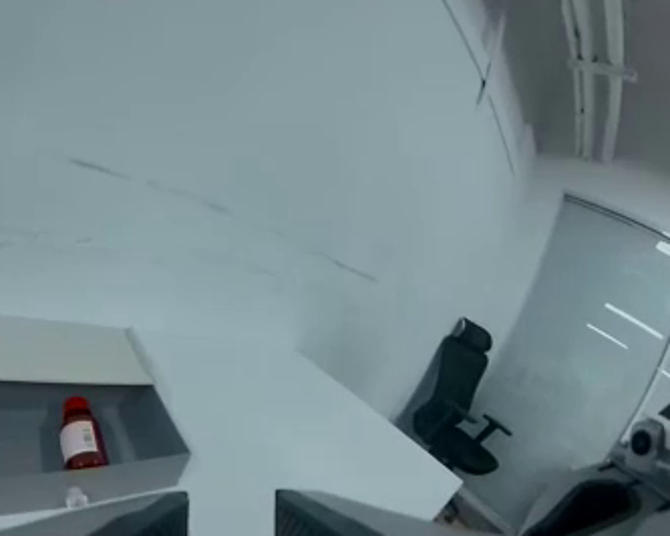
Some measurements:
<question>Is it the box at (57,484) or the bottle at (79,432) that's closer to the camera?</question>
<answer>box</answer>
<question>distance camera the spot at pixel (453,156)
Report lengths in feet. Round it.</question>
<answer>4</answer>
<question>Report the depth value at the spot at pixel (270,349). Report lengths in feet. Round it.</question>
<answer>3</answer>
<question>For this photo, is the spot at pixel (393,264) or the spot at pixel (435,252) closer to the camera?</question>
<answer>spot at pixel (393,264)</answer>
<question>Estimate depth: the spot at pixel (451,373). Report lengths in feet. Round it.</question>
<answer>7</answer>
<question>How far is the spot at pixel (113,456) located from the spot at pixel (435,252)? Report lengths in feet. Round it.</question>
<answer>5</answer>
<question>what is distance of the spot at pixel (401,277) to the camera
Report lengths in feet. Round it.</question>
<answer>4</answer>
